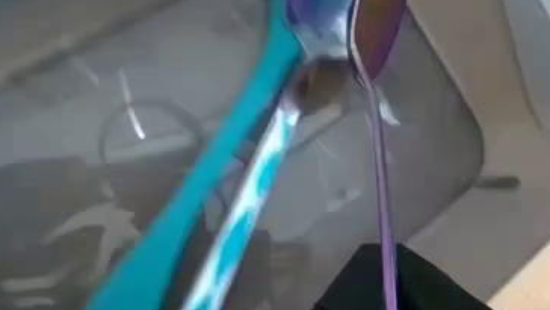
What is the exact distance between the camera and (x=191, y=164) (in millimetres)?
159

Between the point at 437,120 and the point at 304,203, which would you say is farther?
the point at 437,120

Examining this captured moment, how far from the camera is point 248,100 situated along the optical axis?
0.161 metres

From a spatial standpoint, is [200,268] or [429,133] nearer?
[200,268]

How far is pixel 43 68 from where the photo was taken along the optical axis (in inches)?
6.07

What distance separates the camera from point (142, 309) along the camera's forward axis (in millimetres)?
145

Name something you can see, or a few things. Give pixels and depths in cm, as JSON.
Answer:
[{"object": "thin purple spoon", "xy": [376, 18], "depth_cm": 15.7}, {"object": "blue spoon", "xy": [209, 185], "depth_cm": 15.5}]

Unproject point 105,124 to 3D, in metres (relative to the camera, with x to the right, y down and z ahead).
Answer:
(-0.051, -0.009, 0.156)

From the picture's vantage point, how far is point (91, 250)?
150mm

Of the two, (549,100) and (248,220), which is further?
(549,100)

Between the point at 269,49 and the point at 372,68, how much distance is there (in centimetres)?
3.5

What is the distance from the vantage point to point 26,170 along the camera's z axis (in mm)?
149

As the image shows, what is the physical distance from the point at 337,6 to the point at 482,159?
8.9 centimetres

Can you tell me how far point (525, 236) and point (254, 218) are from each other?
0.118 metres

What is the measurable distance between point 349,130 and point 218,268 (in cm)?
6.5

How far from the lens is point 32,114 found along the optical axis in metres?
0.152

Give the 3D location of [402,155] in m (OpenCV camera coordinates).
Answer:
(0.049, 0.000, 0.182)

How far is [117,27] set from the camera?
0.160 m
